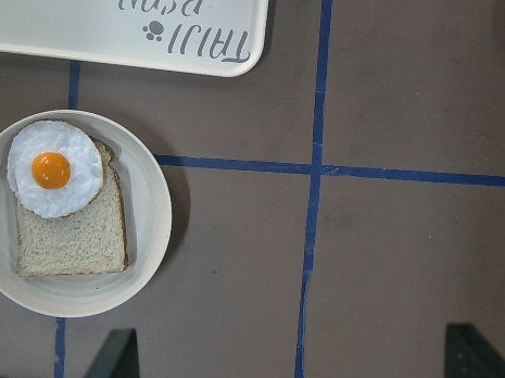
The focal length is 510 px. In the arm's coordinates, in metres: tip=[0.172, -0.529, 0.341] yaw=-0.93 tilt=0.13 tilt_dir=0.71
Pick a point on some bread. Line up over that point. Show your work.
Bread: pixel (80, 242)
Spot straight below the gripper: (268, 219)
Gap right in the image ≈ -0.181 m
Gap up in the image ≈ -0.016 m
Image right, in the arm's axes = (cos(yaw), sin(yaw)) = (cos(-0.93), sin(-0.93)) = (0.598, -0.802)
Image up, in the arm's axes = (-sin(yaw), cos(yaw)) = (0.802, 0.598)
Move = gap right × image right + gap up × image up = -0.181 × (0.598, -0.802) + (-0.016) × (0.802, 0.598) = (-0.121, 0.136) m
Target = tip + move = (0.172, -0.529) + (-0.121, 0.136) = (0.051, -0.393) m
Length of the move = √((-0.121)² + 0.136²) = 0.182 m
Lined up before moving (within 0.02 m)? 0.182 ≥ 0.02, so no
